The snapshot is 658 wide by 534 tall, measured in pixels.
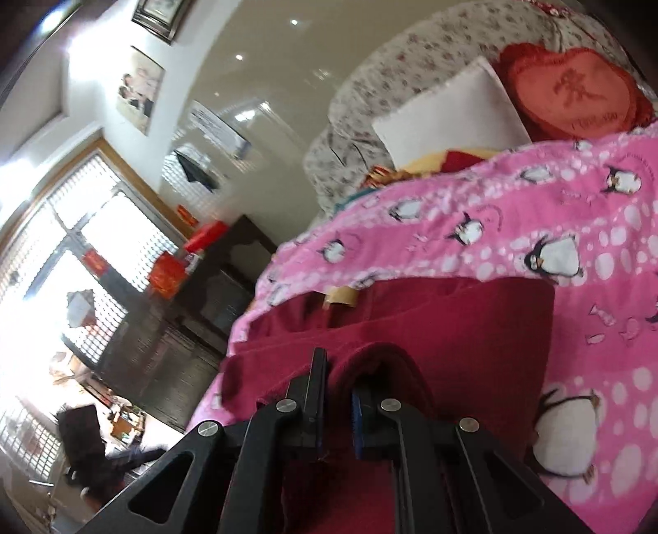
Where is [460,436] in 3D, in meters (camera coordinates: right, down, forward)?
(0.037, 0.042, 0.057)

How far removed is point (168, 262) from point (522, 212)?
6.616ft

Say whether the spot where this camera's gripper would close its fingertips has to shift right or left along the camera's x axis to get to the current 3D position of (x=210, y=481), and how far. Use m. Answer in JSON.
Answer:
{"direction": "left", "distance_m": 0.032}

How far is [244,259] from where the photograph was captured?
2199 mm

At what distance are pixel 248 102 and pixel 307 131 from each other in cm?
39.6

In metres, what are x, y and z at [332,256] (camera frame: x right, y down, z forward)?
(0.003, -0.049, 0.355)

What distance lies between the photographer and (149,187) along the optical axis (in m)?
1.976

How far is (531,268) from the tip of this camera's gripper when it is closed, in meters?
0.161

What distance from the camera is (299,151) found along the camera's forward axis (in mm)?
1154

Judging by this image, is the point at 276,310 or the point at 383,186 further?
the point at 383,186

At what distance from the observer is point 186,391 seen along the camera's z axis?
2.077m

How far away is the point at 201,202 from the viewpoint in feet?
6.143

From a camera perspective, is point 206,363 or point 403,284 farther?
point 206,363

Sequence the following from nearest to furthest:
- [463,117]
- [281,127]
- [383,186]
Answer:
[463,117] → [383,186] → [281,127]

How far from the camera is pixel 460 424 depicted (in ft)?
0.205

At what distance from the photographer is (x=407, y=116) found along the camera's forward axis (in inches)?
20.70

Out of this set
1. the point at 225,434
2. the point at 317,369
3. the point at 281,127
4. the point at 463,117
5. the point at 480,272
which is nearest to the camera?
the point at 225,434

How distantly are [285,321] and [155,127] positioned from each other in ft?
7.085

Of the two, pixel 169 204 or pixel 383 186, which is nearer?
pixel 383 186

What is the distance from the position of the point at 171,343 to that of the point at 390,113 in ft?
8.034

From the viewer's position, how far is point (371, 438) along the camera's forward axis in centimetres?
6.4

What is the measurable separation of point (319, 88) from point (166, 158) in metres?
1.545

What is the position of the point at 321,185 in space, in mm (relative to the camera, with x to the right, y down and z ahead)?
(-36, -407, 910)

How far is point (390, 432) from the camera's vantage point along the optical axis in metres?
0.067

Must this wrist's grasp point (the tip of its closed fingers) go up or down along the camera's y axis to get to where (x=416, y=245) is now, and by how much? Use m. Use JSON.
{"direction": "up", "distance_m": 0.090}

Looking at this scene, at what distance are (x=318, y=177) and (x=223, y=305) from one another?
1.868m

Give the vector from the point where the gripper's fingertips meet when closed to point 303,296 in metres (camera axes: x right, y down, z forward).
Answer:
(-0.034, -0.030, 0.175)
